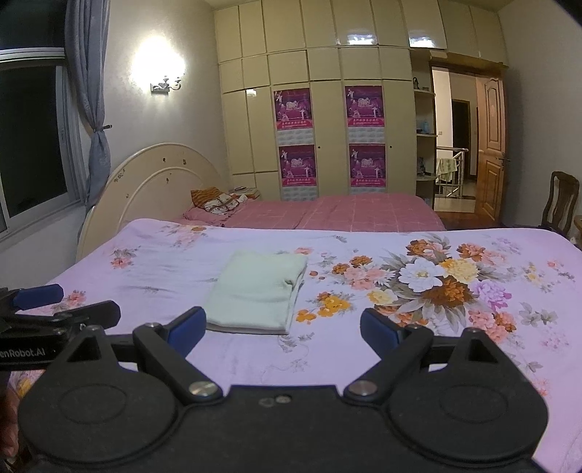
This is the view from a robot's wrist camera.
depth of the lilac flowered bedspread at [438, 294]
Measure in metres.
~0.520 metres
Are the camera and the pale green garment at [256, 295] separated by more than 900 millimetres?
No
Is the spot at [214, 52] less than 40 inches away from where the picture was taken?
No
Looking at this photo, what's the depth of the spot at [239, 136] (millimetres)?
~2833 millimetres
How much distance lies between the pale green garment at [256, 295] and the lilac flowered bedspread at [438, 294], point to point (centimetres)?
~39.4 centimetres
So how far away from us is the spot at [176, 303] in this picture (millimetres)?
~590 millimetres
